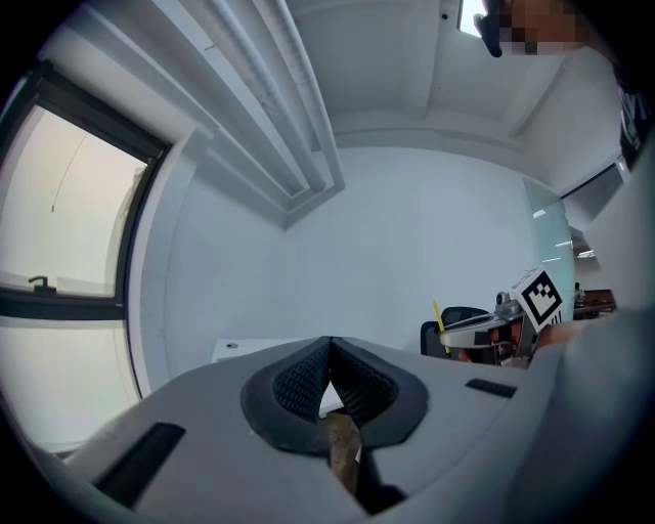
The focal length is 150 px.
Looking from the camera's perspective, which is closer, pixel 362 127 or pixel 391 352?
pixel 391 352

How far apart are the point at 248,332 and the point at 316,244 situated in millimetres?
867

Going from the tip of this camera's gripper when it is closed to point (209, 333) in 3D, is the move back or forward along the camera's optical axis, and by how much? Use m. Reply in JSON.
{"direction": "forward", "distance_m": 0.572}

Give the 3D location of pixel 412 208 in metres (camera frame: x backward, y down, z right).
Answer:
(-1.110, -0.424, 0.671)

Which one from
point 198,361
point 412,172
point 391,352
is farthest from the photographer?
point 412,172

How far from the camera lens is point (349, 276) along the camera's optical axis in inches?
46.02

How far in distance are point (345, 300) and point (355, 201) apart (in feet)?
2.699

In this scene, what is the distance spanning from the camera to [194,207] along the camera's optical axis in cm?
58.0

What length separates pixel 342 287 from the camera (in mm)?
1172

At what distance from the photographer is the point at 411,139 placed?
1321mm

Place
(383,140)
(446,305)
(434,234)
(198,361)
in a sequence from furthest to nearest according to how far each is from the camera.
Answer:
1. (383,140)
2. (434,234)
3. (446,305)
4. (198,361)

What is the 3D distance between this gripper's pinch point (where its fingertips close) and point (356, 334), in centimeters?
111.4

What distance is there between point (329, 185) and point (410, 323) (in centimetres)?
134.1

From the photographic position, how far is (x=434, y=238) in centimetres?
103.4

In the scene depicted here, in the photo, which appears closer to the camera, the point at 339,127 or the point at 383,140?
the point at 383,140

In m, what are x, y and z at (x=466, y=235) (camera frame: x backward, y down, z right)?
(-0.962, -0.198, 1.069)

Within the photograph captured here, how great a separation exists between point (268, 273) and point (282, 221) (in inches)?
19.53

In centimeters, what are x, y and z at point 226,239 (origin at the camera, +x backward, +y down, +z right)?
(-79.8, -12.4, -59.4)

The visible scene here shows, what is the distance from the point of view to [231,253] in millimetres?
843

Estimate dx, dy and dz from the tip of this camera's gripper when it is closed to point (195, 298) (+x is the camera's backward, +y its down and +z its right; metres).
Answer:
(-0.510, 0.132, -0.671)

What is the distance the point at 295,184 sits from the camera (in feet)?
4.397

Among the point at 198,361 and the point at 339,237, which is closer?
the point at 198,361

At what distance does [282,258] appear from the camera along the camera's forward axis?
135.3 cm

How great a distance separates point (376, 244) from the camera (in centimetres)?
115.1

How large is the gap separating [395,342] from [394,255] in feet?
2.117

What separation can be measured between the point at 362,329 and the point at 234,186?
129.3cm

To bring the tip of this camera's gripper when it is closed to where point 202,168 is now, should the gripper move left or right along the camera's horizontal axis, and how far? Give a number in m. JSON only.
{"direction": "left", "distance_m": 0.635}
